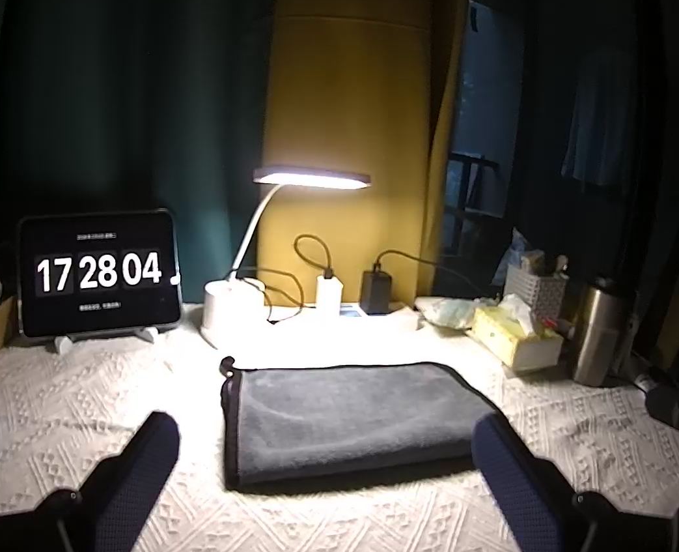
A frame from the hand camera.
For point (487, 293) and point (285, 507), how much farther from the camera is the first? Report lengths in cm. Number only.
Answer:
51.3
i need the depth for point (340, 367)
Report lengths in cm. Number only.
Answer:
51.9
Range to point (544, 473)? Report lengths in cm. Number only.
Answer:
7.7
How far back from the lens is point (297, 376)? Report lengths in cm. Number only.
Answer:
48.4
please estimate depth for point (160, 19)
Report lengths in cm. Number only.
Answer:
48.4
